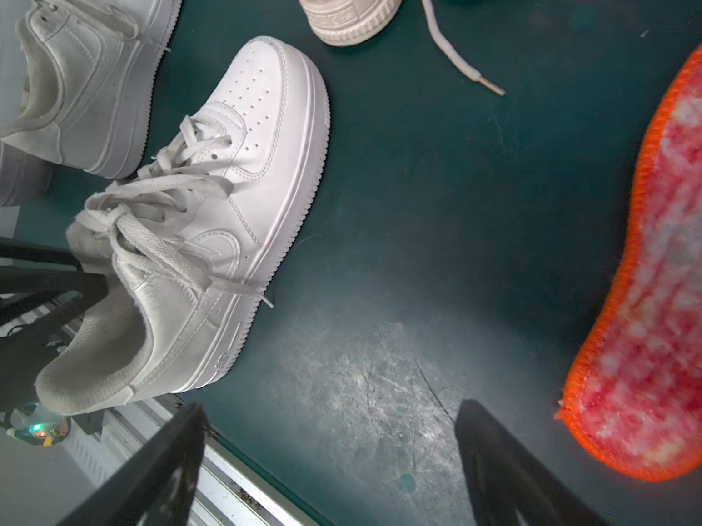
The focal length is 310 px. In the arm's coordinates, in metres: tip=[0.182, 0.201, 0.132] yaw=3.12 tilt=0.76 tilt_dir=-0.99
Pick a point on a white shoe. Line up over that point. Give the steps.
White shoe: at (191, 231)
Where the gripper would land: (410, 357)
Gap right in the image ≈ -0.129 m
Gap up in the image ≈ 0.078 m
Image right, in the arm's axes = (cos(yaw), sin(yaw)) = (cos(3.12), sin(3.12)) = (-1.000, 0.022)
Image up, in the arm's axes = (-sin(yaw), cos(yaw)) = (-0.022, -1.000)
Move = gap right · image right + gap up · image up = -0.129 · (-1.000, 0.022) + 0.078 · (-0.022, -1.000) = (0.127, -0.081) m
Target = tip + move = (0.182, 0.201) + (0.127, -0.081) = (0.309, 0.120) m
Distance to move = √(0.127² + (-0.081)²) = 0.151 m
Lined up before moving (within 0.02 m)? 0.151 ≥ 0.02, so no
